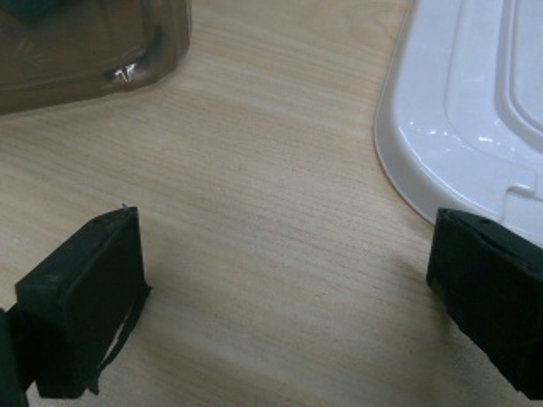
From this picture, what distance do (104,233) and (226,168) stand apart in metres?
0.06

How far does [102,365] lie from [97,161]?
0.212 ft

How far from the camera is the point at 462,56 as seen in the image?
0.14 meters

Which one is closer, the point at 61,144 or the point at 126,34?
the point at 61,144

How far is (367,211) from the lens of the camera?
116mm

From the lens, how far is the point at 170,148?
12.5 centimetres

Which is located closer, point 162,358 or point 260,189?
point 162,358

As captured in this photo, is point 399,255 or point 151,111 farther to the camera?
point 151,111

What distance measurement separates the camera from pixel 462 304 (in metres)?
0.08

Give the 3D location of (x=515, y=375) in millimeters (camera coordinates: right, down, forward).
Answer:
(43, 30, 66)

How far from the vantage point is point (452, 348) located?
0.10m

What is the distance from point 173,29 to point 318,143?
8.0cm

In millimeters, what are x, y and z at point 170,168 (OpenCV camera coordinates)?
(-34, -12, 121)

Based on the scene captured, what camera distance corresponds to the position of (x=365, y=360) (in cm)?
9.5

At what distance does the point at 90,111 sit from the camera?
5.18 inches

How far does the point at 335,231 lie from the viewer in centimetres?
11.2

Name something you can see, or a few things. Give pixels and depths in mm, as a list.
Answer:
- white lid (491, 128): 122 mm

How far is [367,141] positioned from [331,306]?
0.06m
